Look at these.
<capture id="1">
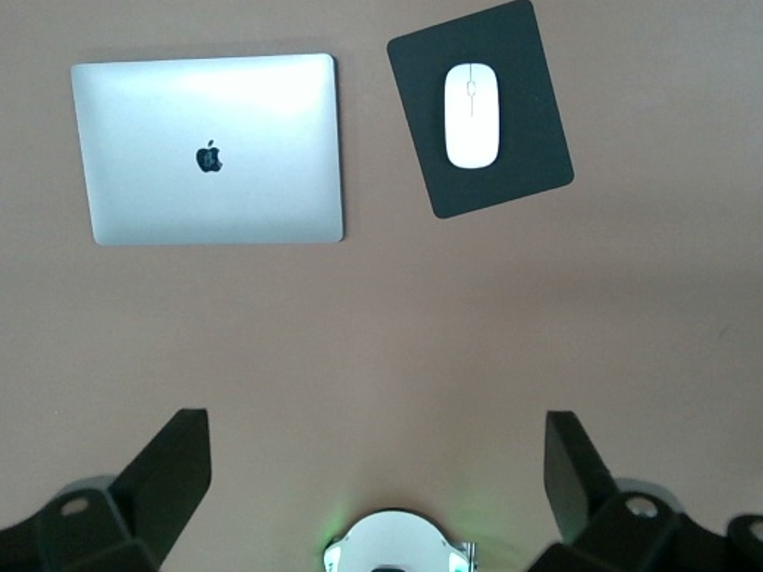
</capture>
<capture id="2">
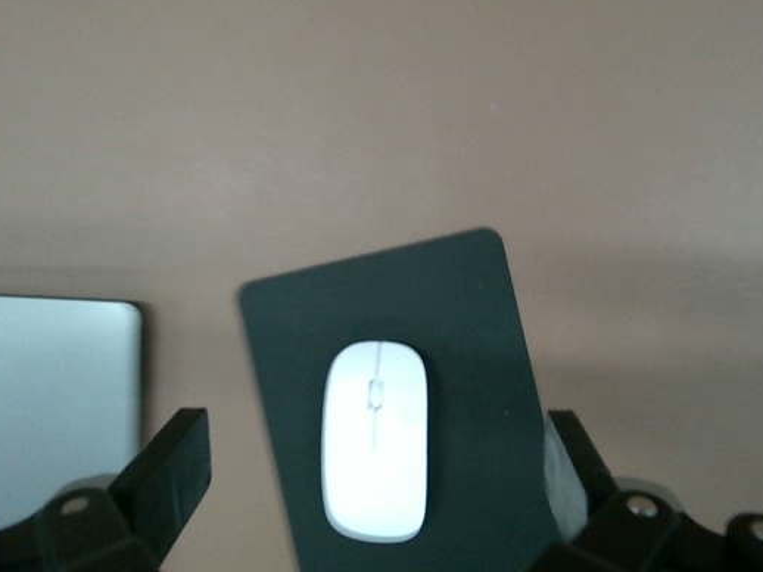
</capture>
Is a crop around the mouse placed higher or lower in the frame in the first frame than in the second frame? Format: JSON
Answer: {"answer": "higher"}
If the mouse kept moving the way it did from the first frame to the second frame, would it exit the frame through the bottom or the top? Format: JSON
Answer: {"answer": "the bottom"}
